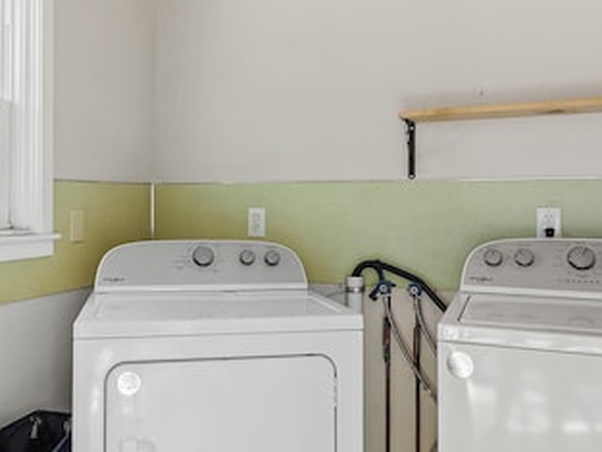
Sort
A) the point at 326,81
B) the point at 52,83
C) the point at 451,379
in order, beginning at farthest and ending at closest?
the point at 326,81
the point at 52,83
the point at 451,379

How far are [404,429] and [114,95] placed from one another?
5.35 feet

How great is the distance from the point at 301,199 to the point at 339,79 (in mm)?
468

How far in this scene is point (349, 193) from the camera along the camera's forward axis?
2.23 metres

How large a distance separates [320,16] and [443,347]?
138cm

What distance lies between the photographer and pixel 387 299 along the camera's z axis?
2.18 meters

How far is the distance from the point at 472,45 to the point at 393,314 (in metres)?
0.97

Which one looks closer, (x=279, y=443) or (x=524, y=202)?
(x=279, y=443)

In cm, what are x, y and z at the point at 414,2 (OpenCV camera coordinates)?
(40, -80, 213)

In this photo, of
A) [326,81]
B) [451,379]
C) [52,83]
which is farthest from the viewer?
[326,81]

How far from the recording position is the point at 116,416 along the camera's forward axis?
145 centimetres

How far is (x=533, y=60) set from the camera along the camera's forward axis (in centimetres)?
202

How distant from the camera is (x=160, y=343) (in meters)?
1.47

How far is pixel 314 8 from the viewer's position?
88.6 inches

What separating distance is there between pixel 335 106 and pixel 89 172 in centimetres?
93

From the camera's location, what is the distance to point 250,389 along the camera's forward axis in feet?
4.96

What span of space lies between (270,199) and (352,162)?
1.16ft

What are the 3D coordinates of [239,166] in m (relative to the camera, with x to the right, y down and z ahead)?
(-0.25, -0.24, 2.37)

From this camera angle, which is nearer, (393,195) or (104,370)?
(104,370)

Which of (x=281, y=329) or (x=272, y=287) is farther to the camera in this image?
(x=272, y=287)

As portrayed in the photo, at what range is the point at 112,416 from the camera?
4.75 feet

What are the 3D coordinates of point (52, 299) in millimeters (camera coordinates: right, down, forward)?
(-829, 242, 1946)

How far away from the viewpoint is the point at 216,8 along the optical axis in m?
2.38
